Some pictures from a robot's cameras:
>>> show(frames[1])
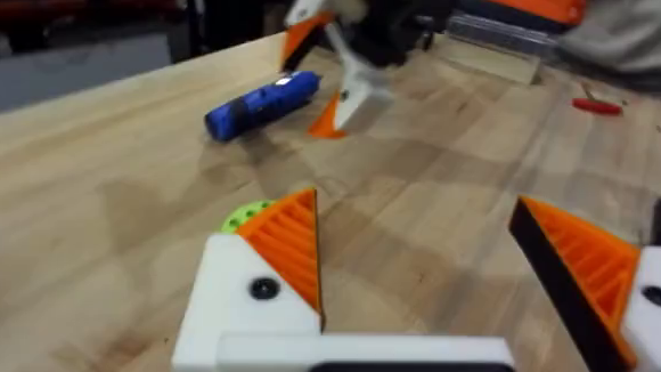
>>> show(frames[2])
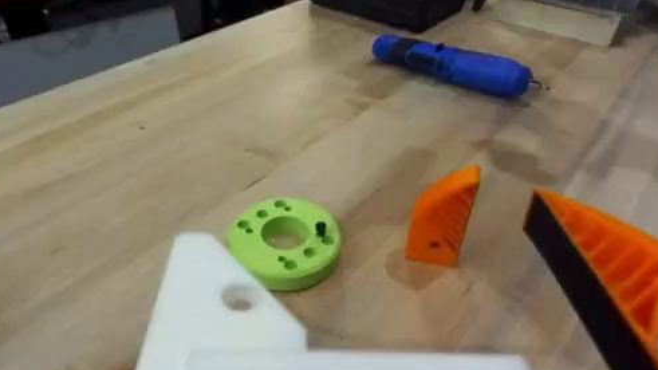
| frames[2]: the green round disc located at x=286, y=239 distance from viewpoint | 0.401m |
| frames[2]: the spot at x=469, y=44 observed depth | 0.750m |
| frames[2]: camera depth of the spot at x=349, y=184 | 0.469m |
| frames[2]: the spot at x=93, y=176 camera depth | 0.458m |
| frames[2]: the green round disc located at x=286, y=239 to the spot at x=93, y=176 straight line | 0.207m |
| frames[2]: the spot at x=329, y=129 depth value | 0.546m |
